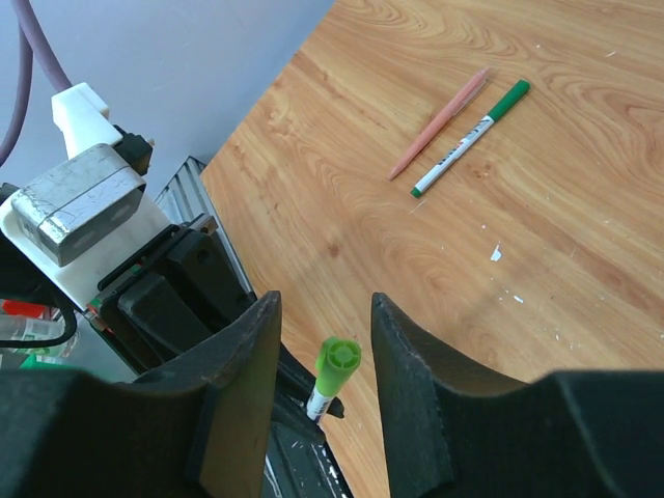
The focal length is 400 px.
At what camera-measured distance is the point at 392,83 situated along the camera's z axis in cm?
47.9

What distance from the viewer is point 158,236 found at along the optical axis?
8.04 inches

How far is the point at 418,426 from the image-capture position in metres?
0.071

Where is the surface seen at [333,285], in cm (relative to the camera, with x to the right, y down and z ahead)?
(0.5, 4.2, 42.9)

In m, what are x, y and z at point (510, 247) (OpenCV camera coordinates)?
(0.148, 0.001, 0.328)

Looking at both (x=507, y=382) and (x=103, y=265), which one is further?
(x=103, y=265)

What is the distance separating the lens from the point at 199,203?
65.7cm

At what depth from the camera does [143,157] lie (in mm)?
175

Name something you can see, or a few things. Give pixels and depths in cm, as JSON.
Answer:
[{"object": "dark green cap", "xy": [509, 100], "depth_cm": 36.4}, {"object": "salmon pen", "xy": [441, 123], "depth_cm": 40.4}]

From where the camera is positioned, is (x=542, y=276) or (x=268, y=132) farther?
(x=268, y=132)

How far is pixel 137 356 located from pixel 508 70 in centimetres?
39.7

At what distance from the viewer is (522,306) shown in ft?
1.008

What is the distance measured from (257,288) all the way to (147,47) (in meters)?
0.405

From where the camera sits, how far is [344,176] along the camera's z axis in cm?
47.4

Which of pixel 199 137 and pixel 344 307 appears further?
pixel 199 137

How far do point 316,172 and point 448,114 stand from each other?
17.6 cm

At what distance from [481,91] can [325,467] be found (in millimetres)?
386

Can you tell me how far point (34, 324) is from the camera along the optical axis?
710 mm
